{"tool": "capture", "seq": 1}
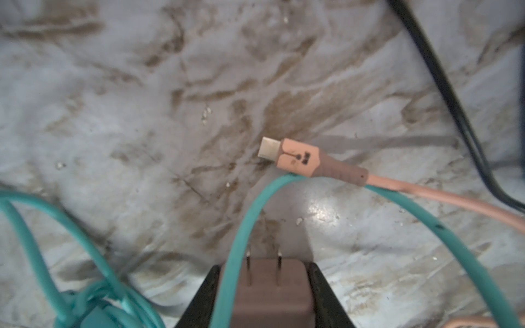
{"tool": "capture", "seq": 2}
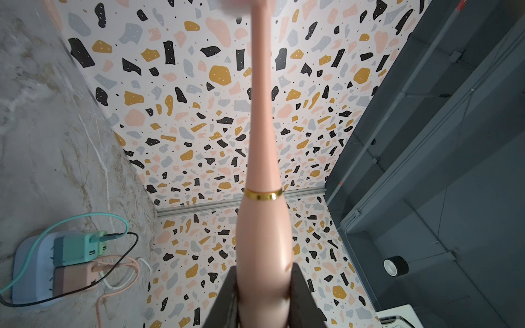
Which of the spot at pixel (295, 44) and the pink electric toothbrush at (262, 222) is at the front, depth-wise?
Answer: The pink electric toothbrush at (262, 222) is nearer the lens.
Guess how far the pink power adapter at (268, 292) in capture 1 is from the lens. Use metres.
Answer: Depth: 0.072 m.
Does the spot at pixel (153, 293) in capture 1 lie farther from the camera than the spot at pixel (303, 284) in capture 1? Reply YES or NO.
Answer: YES
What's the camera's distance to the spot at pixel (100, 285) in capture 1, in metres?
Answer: Approximately 0.086 m.
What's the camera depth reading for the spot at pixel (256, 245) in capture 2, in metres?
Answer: Close to 0.065 m.
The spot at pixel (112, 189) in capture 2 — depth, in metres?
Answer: Depth: 0.514 m.
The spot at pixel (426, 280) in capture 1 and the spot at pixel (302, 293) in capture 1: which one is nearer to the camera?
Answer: The spot at pixel (302, 293) in capture 1 sits closer.
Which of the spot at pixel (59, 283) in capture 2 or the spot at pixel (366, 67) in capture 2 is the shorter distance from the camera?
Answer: It looks like the spot at pixel (59, 283) in capture 2 is nearer.
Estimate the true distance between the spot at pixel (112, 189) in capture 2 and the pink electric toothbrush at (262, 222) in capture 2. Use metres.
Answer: Roughly 0.609 m.
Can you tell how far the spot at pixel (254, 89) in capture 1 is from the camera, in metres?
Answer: Maybe 0.065 m.
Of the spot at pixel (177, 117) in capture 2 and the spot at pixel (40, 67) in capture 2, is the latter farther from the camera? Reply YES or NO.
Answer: NO
